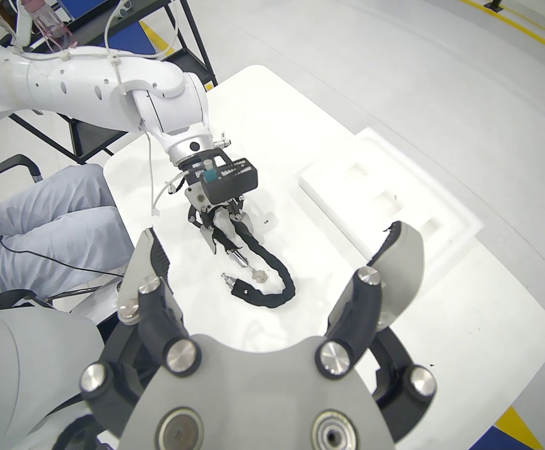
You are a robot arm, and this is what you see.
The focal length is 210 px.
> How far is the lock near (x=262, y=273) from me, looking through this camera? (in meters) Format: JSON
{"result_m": 0.422}
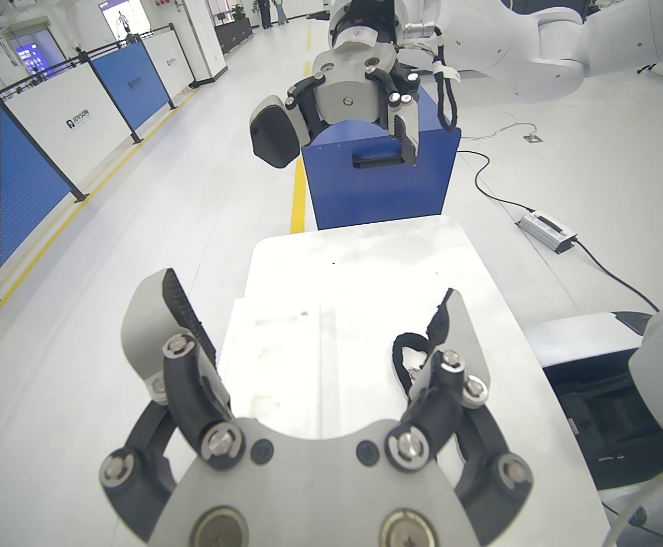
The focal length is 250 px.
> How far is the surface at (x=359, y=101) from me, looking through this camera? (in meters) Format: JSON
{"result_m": 0.207}
